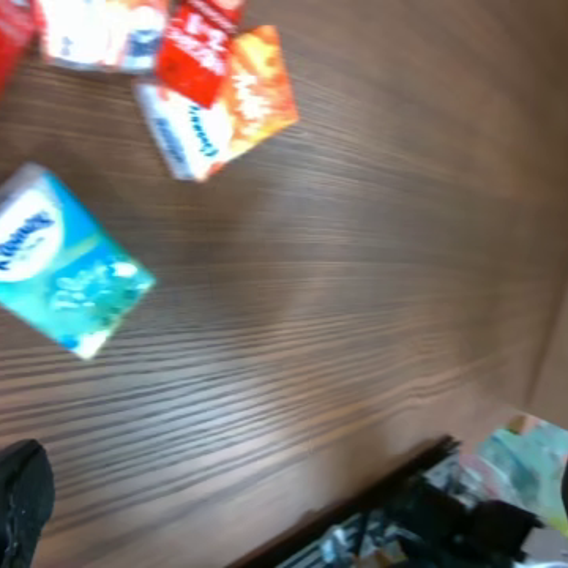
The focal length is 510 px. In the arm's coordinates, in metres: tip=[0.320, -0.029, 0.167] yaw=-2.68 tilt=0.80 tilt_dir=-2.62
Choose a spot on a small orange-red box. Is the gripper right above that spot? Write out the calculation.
Small orange-red box: pixel (223, 95)
Where the gripper would land: (16, 255)
Offset right in the picture ≈ 0.101 m
Offset up in the picture ≈ 0.054 m
Picture right, in the arm's axes = (cos(yaw), sin(yaw)) = (cos(-2.68), sin(-2.68)) = (-0.895, -0.445)
Picture up, in the arm's axes = (-sin(yaw), cos(yaw)) = (0.445, -0.895)
Move = offset right · picture right + offset up · picture up = 0.101 · (-0.895, -0.445) + 0.054 · (0.445, -0.895) = (-0.066, -0.093) m
Target = tip + move = (0.320, -0.029) + (-0.066, -0.093) = (0.254, -0.122) m
Distance to move = √((-0.066)² + (-0.093)²) = 0.114 m
Lined up (within 0.02 m)? 0.114 ≥ 0.02, so no
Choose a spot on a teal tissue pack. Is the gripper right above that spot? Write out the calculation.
Teal tissue pack: pixel (48, 259)
Where the gripper would land: (16, 255)
Offset right in the picture ≈ 0.011 m
Offset up in the picture ≈ -0.004 m
Picture right, in the arm's axes = (cos(yaw), sin(yaw)) = (cos(-2.68), sin(-2.68)) = (-0.895, -0.445)
Picture up, in the arm's axes = (-sin(yaw), cos(yaw)) = (0.445, -0.895)
Move = offset right · picture right + offset up · picture up = 0.011 · (-0.895, -0.445) + (-0.004) · (0.445, -0.895) = (-0.012, -0.001) m
Target = tip + move = (0.320, -0.029) + (-0.012, -0.001) = (0.308, -0.030) m
Distance to move = √((-0.012)² + (-0.001)²) = 0.012 m
Lined up (within 0.02 m)? 0.012 < 0.02, so yes
